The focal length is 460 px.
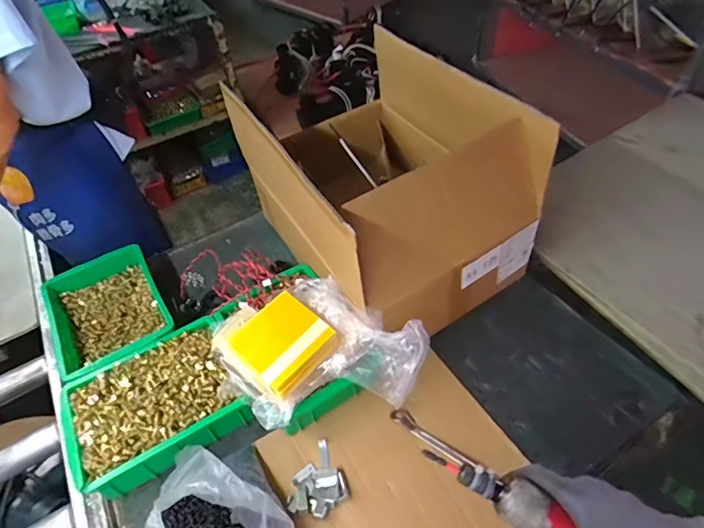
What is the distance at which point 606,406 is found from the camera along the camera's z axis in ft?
2.221

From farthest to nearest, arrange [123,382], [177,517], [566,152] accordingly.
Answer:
[566,152]
[123,382]
[177,517]

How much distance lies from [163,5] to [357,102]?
1.027 meters

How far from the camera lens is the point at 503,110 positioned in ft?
2.251

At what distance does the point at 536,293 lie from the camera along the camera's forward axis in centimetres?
82.0

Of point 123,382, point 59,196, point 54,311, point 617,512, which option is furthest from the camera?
point 59,196

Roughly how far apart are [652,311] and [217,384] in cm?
71.0

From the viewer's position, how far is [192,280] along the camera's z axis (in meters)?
0.919

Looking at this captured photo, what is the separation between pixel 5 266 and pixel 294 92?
2009 mm

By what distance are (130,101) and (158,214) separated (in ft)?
1.717

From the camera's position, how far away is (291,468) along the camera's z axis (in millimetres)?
651

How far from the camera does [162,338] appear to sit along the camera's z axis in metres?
0.743

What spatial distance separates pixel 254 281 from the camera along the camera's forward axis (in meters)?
0.782

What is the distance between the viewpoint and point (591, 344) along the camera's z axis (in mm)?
738

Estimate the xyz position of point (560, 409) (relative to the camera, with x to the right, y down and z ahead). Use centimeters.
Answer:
(30.9, 21.6, 68.2)

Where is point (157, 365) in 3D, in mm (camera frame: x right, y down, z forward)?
(-292, 153, 690)

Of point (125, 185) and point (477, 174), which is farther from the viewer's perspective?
point (125, 185)

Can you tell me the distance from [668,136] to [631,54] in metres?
1.142

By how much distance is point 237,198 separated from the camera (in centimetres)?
234.2

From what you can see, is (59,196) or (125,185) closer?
(59,196)

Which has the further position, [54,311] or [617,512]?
[54,311]

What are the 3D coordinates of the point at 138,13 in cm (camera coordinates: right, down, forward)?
(-92.9, -109.0, 200.1)

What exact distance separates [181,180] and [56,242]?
4.814 ft
